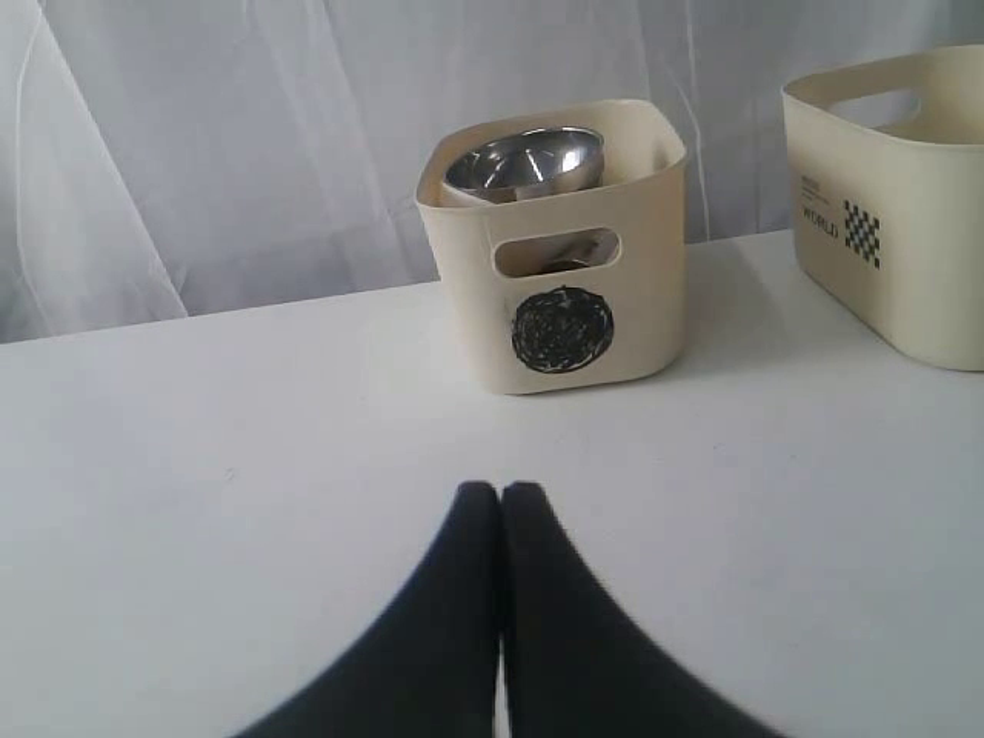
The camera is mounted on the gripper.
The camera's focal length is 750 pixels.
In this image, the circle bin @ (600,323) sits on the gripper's right.
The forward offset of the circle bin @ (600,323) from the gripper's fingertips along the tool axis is thirty-five centimetres.
